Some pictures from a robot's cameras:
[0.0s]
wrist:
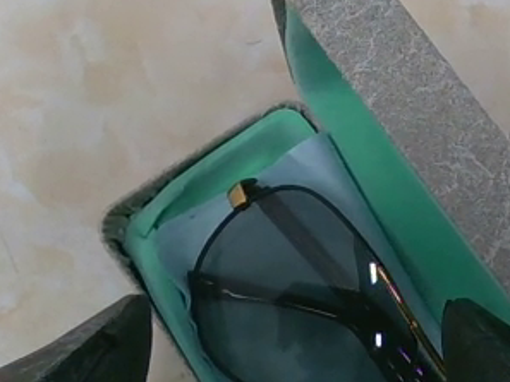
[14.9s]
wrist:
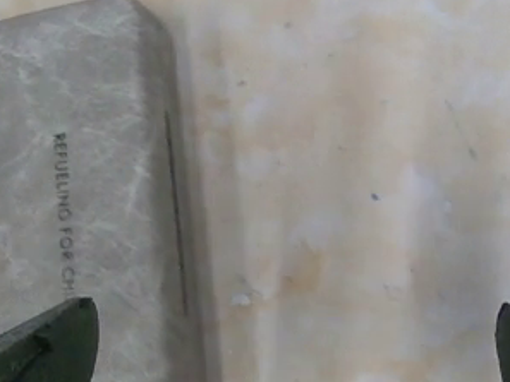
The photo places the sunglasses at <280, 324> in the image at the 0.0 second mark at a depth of seven inches.
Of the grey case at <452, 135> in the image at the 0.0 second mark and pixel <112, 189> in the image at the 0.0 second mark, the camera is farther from pixel <112, 189> in the image at the 0.0 second mark.
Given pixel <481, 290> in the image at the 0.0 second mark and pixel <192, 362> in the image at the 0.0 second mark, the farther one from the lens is pixel <192, 362> in the image at the 0.0 second mark.
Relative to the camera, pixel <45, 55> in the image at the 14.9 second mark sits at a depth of ten inches.
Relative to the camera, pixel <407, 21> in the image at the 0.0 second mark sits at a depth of five inches.
